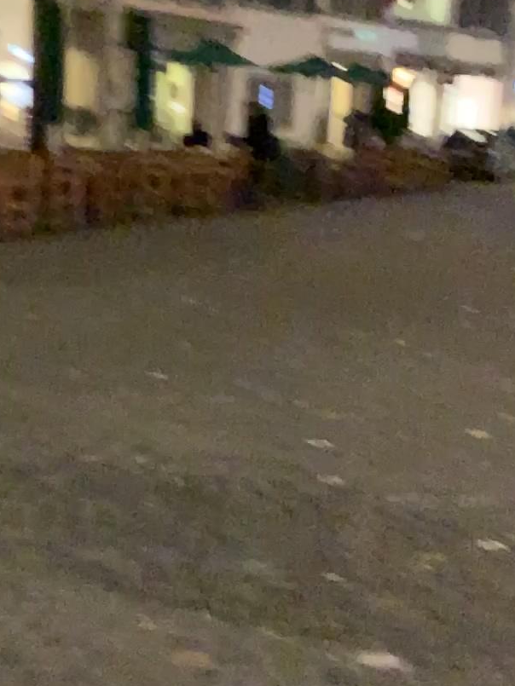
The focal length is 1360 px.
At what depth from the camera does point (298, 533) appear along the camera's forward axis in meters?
4.12

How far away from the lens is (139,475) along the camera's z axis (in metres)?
4.65

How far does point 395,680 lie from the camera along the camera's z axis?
311 cm

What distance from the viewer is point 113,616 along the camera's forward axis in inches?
135
